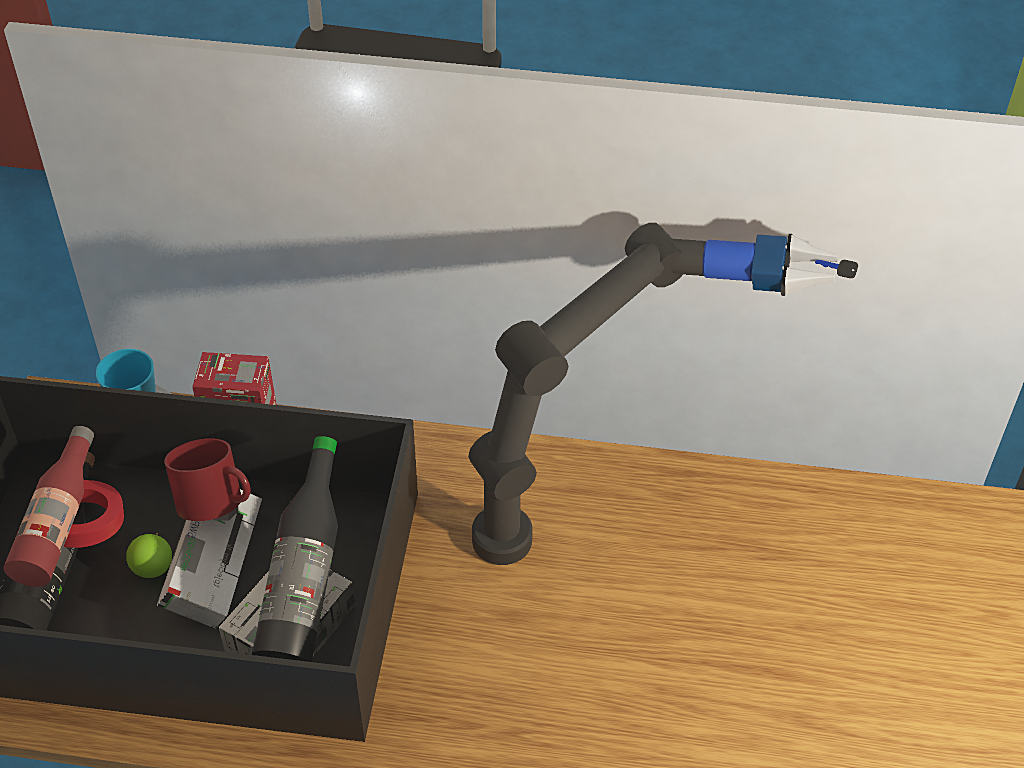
The estimated depth of the box @ 209,565 from the camera is 6.7ft.
Physically, the bottle @ 300,565 is about 1.0ft in length.
